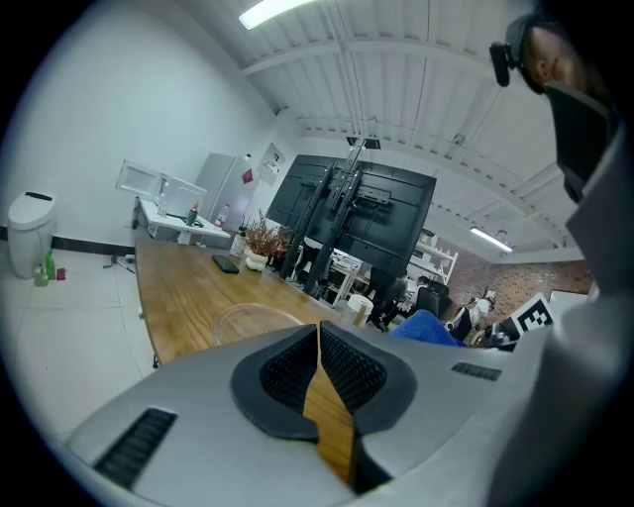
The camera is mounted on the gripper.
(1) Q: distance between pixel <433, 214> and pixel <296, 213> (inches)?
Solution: 140.8 in
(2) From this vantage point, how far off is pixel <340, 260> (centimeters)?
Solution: 290.4 cm
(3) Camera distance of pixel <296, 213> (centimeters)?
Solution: 112.7 cm
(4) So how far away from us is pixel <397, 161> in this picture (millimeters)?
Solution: 2294 mm
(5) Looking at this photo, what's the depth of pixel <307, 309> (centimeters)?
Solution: 55.5 cm
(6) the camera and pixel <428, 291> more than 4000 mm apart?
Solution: No
